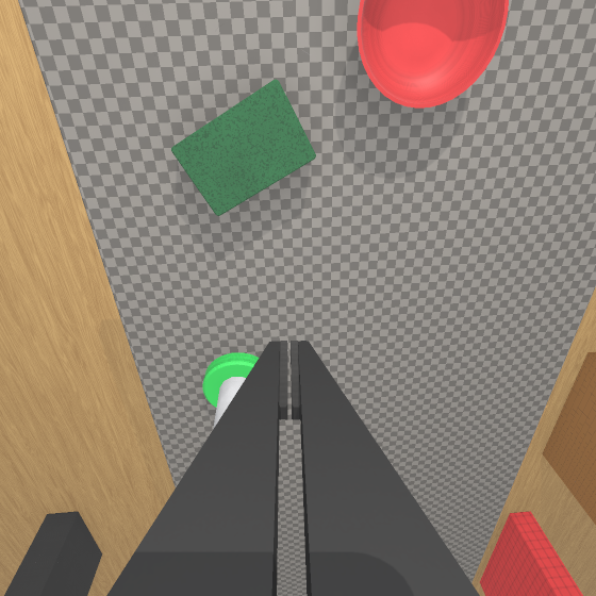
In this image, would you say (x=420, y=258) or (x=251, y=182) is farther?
(x=420, y=258)

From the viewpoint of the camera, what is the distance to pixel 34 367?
4.715 ft

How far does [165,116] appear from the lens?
32.9 cm

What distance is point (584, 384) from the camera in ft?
5.326

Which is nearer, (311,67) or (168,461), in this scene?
(311,67)

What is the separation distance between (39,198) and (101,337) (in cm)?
53.2

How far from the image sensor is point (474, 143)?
359 millimetres

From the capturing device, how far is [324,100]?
0.331m

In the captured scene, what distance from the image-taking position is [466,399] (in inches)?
21.03

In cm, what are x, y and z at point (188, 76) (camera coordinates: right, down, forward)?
(-9.4, -19.1, 31.5)

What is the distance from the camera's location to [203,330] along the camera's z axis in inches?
17.47

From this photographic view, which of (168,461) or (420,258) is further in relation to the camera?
(168,461)

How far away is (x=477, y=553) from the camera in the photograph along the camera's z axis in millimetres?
762

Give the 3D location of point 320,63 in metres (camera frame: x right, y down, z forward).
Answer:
(0.020, -0.204, 0.317)

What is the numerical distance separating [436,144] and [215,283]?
0.891 feet

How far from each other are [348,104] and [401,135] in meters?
0.060

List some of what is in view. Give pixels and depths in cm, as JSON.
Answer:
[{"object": "sponge", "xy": [245, 149], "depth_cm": 32.0}, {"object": "bowl", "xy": [428, 46], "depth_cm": 31.3}]

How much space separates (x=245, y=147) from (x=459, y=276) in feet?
0.926
